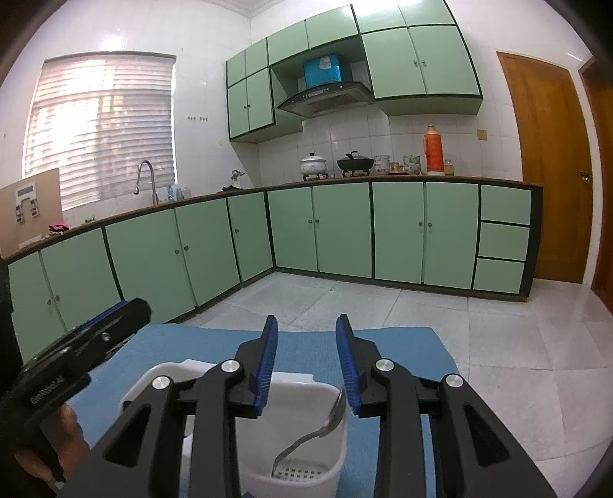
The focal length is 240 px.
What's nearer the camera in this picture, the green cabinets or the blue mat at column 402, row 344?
the blue mat

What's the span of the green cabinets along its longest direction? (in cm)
69.1 centimeters

